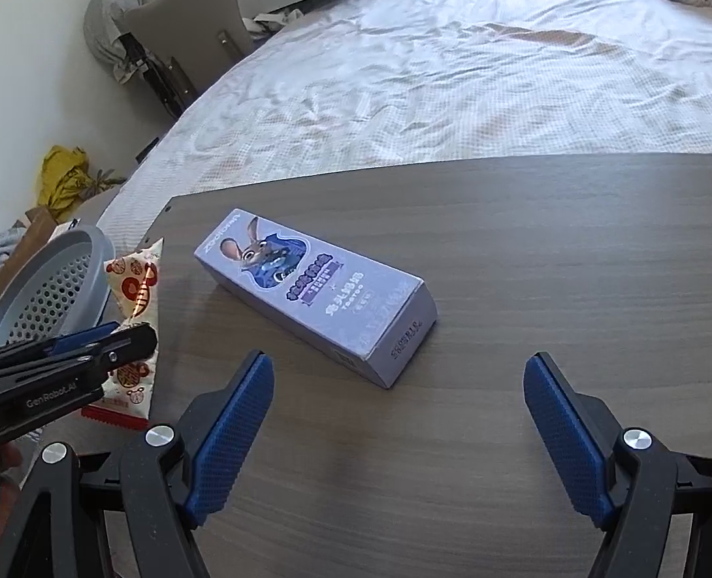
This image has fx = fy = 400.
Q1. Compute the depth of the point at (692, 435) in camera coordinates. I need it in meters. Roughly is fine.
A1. ~0.11 meters

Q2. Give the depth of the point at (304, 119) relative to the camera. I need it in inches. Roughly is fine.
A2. ~24 inches

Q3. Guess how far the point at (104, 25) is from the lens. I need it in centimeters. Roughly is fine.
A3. ~107 centimeters

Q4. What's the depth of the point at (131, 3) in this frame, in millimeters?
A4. ~1068 millimeters

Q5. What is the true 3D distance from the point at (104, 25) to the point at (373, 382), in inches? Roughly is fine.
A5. ~67 inches

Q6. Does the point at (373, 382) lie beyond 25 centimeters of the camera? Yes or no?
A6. no

